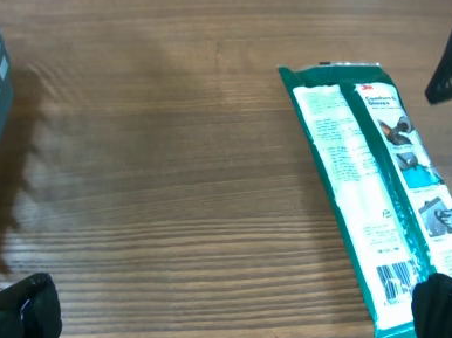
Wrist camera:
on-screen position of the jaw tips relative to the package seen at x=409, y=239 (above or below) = below
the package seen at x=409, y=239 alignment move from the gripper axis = right 5.5in, down 5.0in
